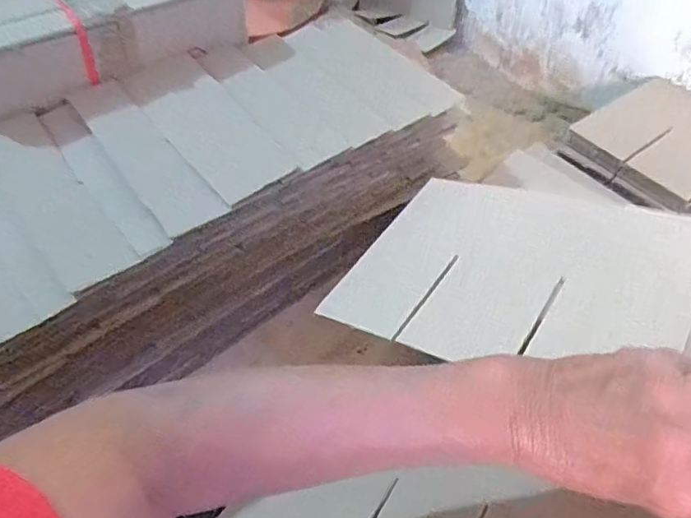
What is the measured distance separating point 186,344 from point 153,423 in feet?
0.869

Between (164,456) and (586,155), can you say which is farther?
(586,155)

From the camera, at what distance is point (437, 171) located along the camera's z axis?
2.101 ft

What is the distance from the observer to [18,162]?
0.429 m

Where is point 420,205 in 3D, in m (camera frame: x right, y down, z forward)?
(0.069, -0.049, 0.491)

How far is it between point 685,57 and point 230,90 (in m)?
0.593

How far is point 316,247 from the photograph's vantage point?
571 mm

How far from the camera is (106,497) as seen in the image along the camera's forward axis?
0.247m

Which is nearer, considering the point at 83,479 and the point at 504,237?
the point at 83,479

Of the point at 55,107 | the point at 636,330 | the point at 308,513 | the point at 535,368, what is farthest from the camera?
the point at 55,107

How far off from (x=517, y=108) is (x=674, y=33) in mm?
239

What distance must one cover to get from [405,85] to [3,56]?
1.215 ft

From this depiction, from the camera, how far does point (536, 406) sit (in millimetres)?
269

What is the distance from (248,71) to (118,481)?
41.0 centimetres

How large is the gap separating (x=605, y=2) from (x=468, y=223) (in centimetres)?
50.6

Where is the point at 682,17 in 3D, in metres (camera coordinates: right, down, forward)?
(0.425, -0.305, 0.692)

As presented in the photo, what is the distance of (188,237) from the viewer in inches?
16.37

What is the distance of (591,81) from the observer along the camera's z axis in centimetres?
82.2

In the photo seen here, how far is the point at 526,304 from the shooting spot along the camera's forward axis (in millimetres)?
372

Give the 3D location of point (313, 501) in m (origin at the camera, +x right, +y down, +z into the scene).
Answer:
(-0.027, 0.200, 0.436)

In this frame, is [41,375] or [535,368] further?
[41,375]

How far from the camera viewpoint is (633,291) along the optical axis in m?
0.359

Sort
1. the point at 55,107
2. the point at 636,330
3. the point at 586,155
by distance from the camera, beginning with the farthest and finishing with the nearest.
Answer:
the point at 586,155 > the point at 55,107 > the point at 636,330
